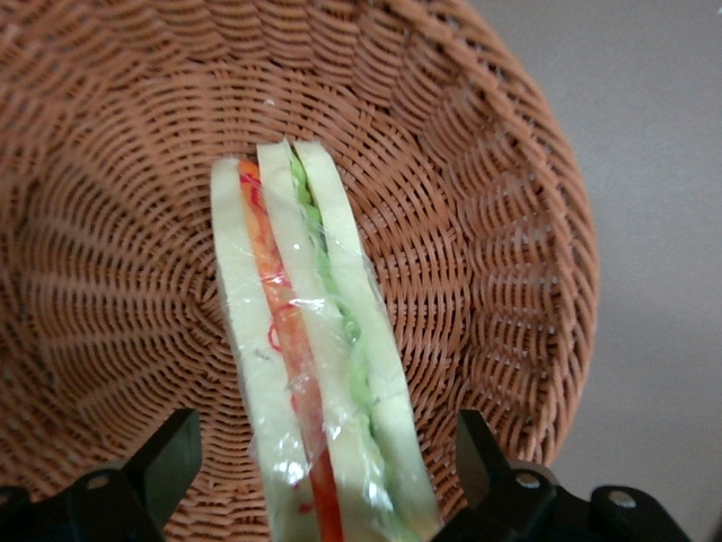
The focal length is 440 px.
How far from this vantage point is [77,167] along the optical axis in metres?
0.198

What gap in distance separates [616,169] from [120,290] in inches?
9.83

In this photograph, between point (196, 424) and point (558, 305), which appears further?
point (558, 305)

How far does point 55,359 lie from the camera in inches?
8.57

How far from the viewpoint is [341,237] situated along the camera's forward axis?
14.5 centimetres

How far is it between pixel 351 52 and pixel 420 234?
82mm

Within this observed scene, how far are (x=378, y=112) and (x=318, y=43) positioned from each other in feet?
0.122

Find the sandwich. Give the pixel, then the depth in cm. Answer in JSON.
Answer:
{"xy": [317, 361], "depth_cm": 12.7}

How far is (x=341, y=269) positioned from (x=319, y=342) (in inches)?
0.98

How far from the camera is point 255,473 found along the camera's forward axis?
0.749ft

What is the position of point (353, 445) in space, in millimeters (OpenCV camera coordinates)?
(-3, 46, 120)

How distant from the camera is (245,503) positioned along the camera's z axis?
22.6 cm

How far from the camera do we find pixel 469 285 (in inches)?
8.28

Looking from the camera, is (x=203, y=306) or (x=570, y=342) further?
(x=203, y=306)

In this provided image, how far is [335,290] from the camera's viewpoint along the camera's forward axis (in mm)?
135

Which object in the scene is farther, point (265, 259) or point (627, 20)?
point (627, 20)

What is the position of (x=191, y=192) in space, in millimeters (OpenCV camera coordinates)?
(-80, -39, 202)

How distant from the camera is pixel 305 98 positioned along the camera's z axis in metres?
0.191
